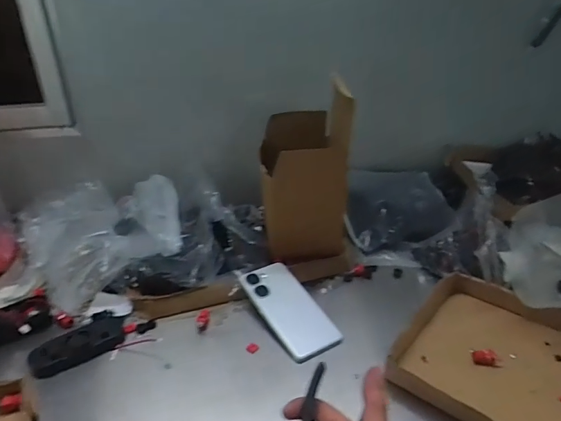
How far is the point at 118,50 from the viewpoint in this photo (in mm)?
850

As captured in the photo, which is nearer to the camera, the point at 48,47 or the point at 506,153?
the point at 48,47

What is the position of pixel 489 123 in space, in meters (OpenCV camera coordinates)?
(0.509, -0.212, 1.032)

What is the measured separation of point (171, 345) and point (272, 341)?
13.6 centimetres

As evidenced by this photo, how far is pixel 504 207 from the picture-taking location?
2.601ft

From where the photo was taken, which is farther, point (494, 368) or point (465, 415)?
point (494, 368)

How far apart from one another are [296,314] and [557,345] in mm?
335

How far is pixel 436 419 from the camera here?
443 millimetres

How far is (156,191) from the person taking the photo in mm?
688

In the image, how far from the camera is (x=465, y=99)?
1.102 meters

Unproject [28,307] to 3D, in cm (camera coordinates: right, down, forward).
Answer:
(-35.5, 13.7, 59.7)

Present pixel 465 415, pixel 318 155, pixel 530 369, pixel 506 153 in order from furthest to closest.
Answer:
1. pixel 506 153
2. pixel 318 155
3. pixel 530 369
4. pixel 465 415

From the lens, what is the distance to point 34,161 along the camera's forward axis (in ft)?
2.655

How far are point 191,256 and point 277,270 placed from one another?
0.137m

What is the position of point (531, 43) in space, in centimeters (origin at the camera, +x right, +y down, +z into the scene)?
(55.0, -36.5, 92.8)

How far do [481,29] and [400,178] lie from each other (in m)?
0.505

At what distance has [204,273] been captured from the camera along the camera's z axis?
61.5 centimetres

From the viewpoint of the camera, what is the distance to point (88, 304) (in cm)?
64.0

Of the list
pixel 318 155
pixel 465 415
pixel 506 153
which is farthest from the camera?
pixel 506 153

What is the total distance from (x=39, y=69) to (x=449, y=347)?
0.765 metres

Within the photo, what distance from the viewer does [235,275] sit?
0.643 meters

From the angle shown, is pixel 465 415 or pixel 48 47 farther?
pixel 48 47
